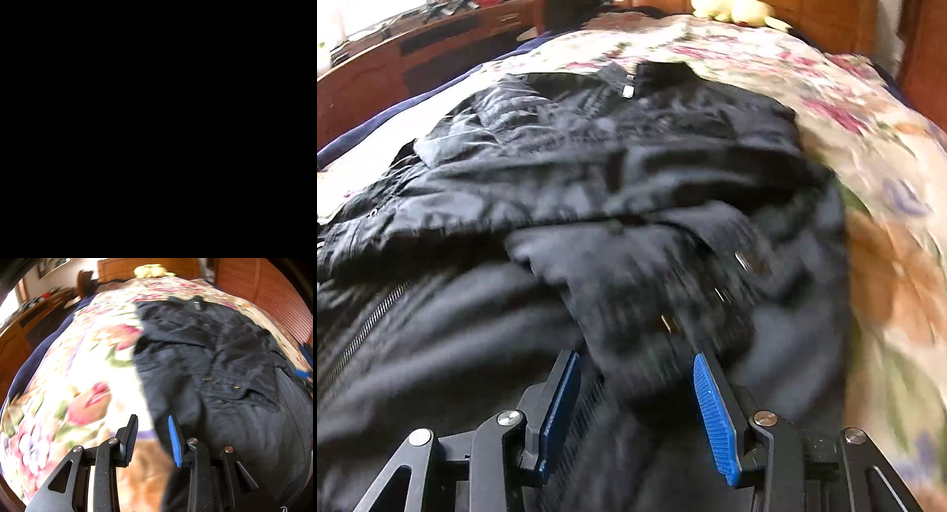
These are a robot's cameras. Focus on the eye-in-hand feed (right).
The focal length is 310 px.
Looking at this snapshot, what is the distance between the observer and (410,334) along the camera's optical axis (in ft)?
0.391

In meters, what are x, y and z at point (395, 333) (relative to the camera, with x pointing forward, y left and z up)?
(0.119, 0.117, -0.035)

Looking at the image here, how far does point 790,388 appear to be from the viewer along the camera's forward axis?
0.118m

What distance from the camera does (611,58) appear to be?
0.623 meters

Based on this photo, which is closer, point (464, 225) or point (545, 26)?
point (464, 225)

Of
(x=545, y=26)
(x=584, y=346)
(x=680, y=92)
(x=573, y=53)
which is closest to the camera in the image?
(x=584, y=346)

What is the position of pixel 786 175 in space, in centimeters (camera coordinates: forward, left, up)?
(20.6, -11.3, 6.1)

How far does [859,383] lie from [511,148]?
11.11 inches

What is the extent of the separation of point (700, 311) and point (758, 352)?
34mm

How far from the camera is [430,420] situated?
98 mm

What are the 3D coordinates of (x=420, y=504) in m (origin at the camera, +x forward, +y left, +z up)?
(0.037, 0.044, -0.049)

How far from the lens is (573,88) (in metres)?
0.352

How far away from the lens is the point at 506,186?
7.38 inches

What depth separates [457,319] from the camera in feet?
0.416

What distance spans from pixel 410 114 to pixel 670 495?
619mm

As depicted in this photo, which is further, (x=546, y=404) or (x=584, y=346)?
(x=584, y=346)

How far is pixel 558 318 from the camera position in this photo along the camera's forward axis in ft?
0.450

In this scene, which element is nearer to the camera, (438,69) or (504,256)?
(504,256)

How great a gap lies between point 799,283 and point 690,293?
64mm

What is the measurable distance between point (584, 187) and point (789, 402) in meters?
0.161

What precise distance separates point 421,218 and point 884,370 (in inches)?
11.49

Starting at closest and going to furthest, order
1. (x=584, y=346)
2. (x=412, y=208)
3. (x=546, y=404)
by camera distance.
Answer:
(x=546, y=404) < (x=584, y=346) < (x=412, y=208)

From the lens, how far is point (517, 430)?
0.067 m
